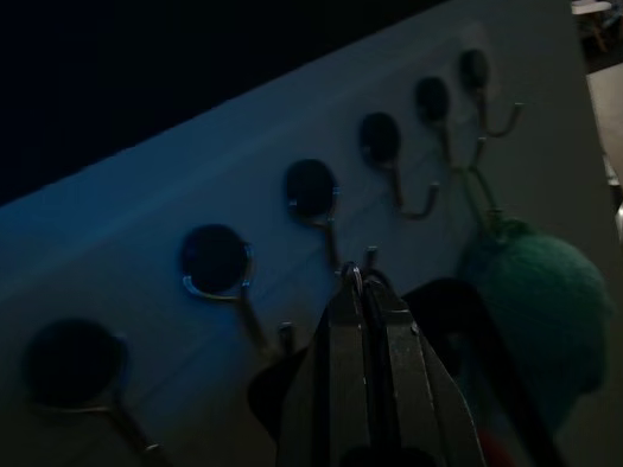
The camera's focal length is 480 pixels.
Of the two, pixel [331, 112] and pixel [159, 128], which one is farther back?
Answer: That would be pixel [331, 112].
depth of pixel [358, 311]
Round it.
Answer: Estimated at 10 centimeters.
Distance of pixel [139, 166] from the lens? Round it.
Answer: Pixel [139, 166] sits about 13 centimeters away.
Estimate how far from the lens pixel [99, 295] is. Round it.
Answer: Estimated at 12 centimeters.
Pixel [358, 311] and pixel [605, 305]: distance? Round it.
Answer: About 17 centimeters, straight-line.
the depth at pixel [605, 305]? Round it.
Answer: That's 21 centimeters.
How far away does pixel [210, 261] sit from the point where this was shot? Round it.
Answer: About 13 centimeters.
